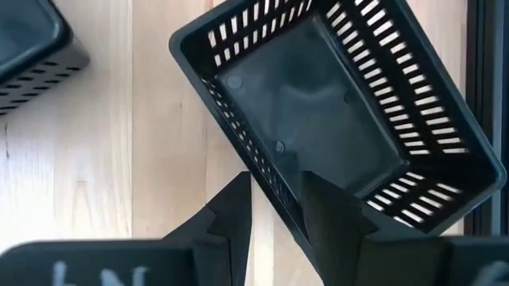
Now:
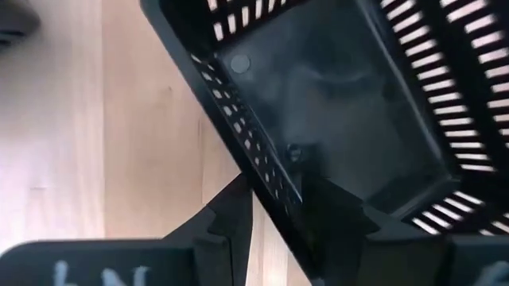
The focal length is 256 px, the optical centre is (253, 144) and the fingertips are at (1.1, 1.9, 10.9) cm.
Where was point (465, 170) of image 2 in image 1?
[412, 155]
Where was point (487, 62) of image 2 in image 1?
[408, 73]
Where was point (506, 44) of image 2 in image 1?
[416, 62]
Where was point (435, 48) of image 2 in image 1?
[376, 64]
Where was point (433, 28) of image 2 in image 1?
[372, 51]
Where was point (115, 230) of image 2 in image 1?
[140, 214]
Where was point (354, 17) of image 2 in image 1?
[318, 44]
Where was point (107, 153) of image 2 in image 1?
[134, 153]
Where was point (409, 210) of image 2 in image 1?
[372, 188]
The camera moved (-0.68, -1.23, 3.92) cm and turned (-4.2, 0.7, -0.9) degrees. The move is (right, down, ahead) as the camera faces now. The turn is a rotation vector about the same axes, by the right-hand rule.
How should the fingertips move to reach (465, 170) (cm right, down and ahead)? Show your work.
Same point in image 1: (412, 155)
Lens distortion: small
Corrected for the turn = (412, 155) rotated by (4.2, -0.7, 0.9) degrees = (408, 139)
Parallax in x = 408 − 465 = -57 px
Pixels from centre = 408 − 253 = 155 px
Depth = (focal length × move right − pixels from centre × move ahead) ÷ parallax = (256 × (-0.68) − 155 × 3.92) ÷ (-57) = (-174.08 − 607.6) ÷ (-57) = -781.68 ÷ (-57) = 13.7 cm
Right of the camera ≈ 11.5 cm
Down from the camera ≈ 1.4 cm
Offset = (right, down, depth) − fingertips = (11.5, 1.4, 13.7) − (1.1, 1.9, 10.9) = (10.4, -0.5, 2.8) cm
Between the fingers? no
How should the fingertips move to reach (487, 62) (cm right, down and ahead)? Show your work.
Same point in image 1: (408, 73)
Lens distortion: small
Corrected for the turn = (408, 73) rotated by (4.2, -0.7, 0.9) degrees = (409, 55)
Parallax in x = 409 − 487 = -78 px
Pixels from centre = 409 − 253 = 156 px
Depth = (focal length × move right − pixels from centre × move ahead) ÷ parallax = (256 × (-0.68) − 156 × 3.92) ÷ (-78) = (-174.08 − 611.52) ÷ (-78) = -785.6 ÷ (-78) = 10.1 cm
Right of the camera = (x − centre x) × depth ÷ focal length = (487 − 253) × 10.1 ÷ 256 = 9.2 cm
Down from the camera = (y − centre y) × depth ÷ focal length = (62 − 144) × 10.1 ÷ 256 = -3.2 cm
Offset = (right, down, depth) − fingertips = (9.2, -3.2, 10.1) − (1.1, 1.9, 10.9) = (8.1, -5.1, -0.8) cm
Between the fingers? no
